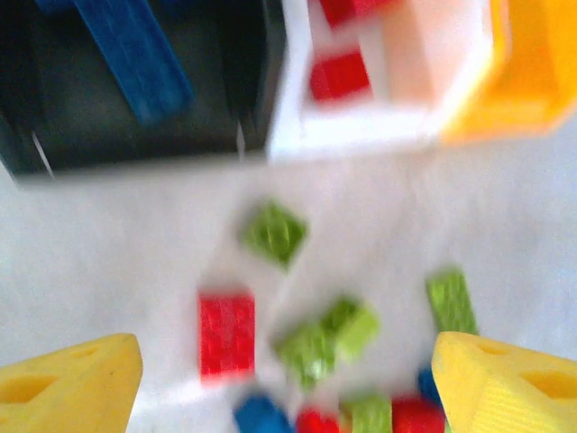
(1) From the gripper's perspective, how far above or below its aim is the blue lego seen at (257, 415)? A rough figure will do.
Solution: 127 millimetres down
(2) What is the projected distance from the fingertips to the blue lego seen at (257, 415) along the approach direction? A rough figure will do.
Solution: 70 millimetres
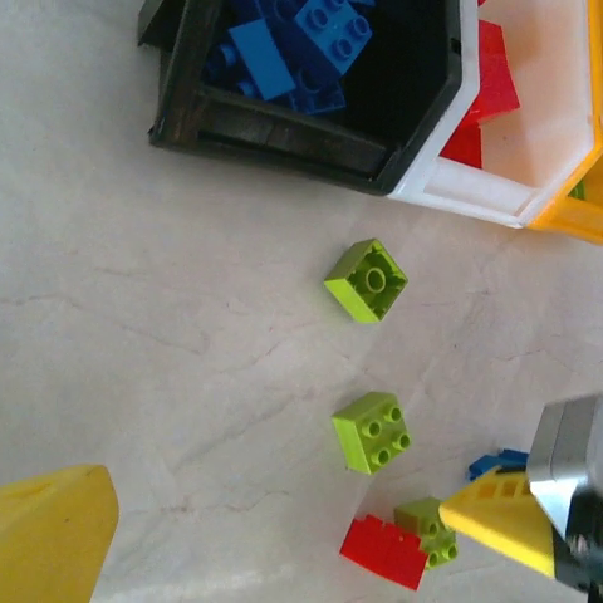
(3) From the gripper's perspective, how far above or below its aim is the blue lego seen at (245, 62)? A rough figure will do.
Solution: 73 millimetres up
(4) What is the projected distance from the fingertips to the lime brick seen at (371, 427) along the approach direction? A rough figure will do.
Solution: 132 millimetres
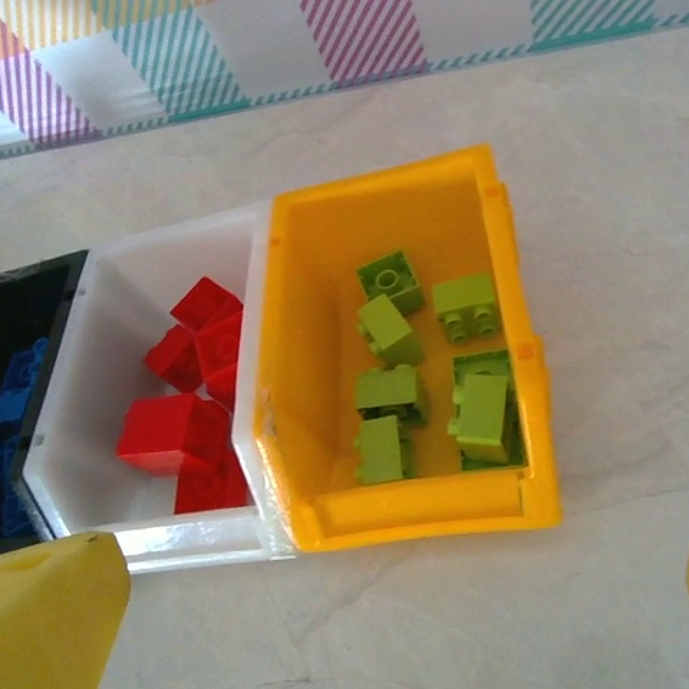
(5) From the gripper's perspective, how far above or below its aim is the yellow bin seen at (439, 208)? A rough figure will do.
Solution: 5 millimetres up
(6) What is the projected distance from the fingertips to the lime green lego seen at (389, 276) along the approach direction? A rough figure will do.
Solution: 242 millimetres
